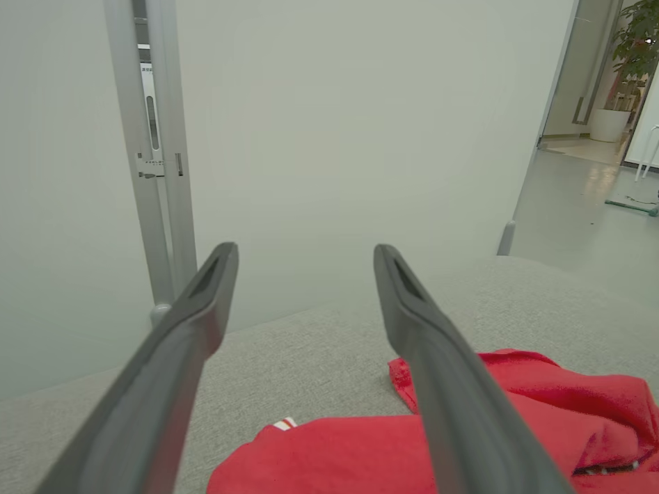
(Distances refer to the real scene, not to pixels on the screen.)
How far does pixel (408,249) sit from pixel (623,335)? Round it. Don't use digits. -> nineteen inches
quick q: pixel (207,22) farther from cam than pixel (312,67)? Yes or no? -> no
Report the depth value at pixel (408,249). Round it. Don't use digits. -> thirty-four inches
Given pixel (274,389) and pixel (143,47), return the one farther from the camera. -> pixel (143,47)
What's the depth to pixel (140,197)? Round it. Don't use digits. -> twenty inches
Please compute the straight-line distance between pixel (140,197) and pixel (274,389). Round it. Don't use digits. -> fifteen inches
